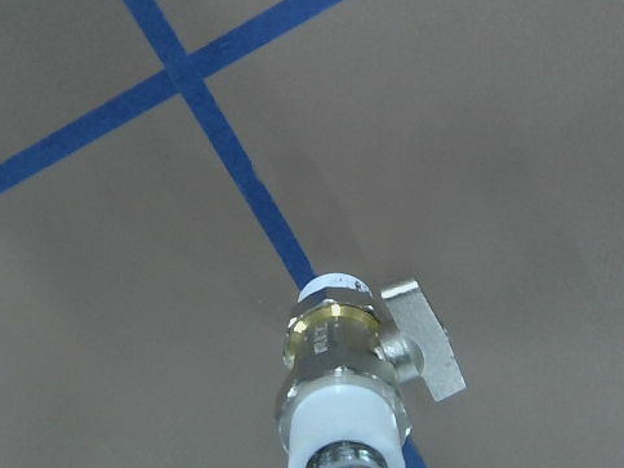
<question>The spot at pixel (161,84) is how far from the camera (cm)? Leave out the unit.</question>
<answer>21.6</answer>
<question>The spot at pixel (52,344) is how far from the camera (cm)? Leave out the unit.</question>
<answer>26.2</answer>
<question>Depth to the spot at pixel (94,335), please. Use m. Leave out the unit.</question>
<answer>0.259</answer>
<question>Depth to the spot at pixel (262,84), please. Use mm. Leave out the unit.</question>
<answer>215</answer>
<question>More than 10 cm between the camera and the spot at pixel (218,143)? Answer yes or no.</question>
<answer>Yes</answer>
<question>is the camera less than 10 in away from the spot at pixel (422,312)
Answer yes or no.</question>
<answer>Yes</answer>
